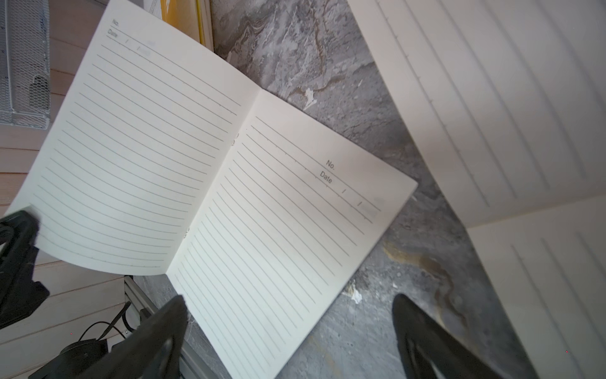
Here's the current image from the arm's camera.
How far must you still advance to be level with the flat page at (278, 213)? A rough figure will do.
about 0.08 meters

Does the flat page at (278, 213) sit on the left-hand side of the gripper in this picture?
yes

